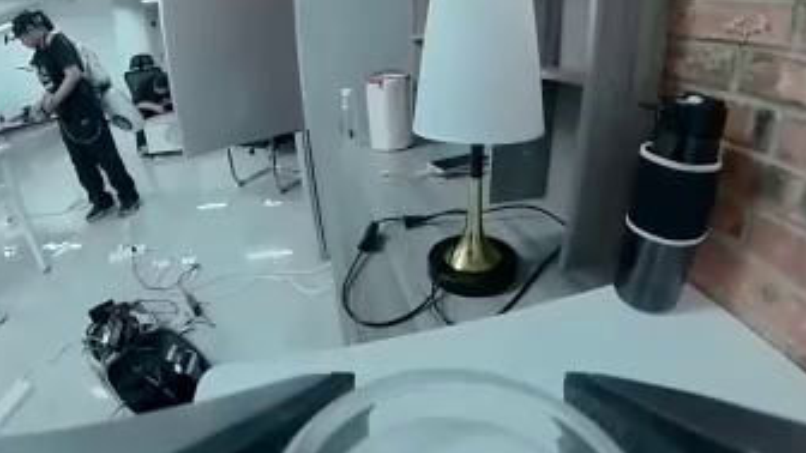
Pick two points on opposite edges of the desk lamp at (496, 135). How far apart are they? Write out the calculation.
Physical span ≈ 13.2 cm
Endpoints: (420, 135), (540, 135)
Apparent span = 540 − 420 = 120 px
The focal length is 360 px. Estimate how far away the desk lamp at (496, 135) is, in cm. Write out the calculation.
Distance = focal length × physical span ÷ apparent span = 360 × 13.2 ÷ 120 = 39.6 cm
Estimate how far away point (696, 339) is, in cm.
36.0
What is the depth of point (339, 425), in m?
0.09
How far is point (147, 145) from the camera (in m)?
3.46
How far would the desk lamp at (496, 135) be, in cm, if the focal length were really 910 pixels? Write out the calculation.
Distance = focal length × physical span ÷ apparent span = 910 × 13.2 ÷ 120 = 100.1 cm
